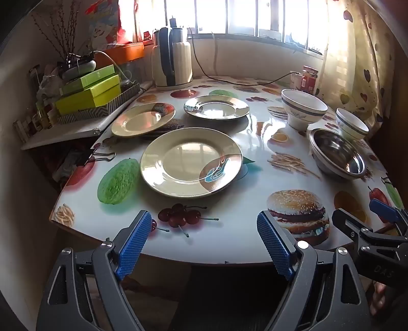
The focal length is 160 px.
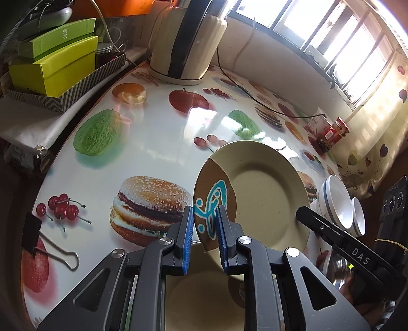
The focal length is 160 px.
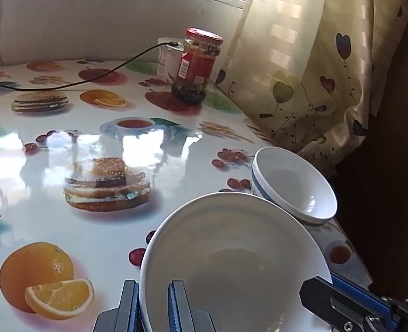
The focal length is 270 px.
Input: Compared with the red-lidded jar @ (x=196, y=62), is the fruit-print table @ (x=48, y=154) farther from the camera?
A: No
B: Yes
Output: A
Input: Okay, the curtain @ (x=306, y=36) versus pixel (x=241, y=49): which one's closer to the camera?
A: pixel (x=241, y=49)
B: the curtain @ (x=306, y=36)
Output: B
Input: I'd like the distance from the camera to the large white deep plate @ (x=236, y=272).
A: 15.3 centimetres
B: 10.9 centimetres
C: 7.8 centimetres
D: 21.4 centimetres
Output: A
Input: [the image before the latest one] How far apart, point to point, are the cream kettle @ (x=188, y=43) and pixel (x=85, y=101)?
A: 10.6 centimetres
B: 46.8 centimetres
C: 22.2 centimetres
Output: C
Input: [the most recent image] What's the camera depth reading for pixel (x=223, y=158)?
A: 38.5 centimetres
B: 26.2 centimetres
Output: A
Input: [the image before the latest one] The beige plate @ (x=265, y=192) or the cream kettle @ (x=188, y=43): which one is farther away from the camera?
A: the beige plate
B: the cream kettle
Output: B
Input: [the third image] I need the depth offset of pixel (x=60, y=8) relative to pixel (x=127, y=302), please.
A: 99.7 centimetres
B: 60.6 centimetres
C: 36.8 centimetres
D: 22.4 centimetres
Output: C
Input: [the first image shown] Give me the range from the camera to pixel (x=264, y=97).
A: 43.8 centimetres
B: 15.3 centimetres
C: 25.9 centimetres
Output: A
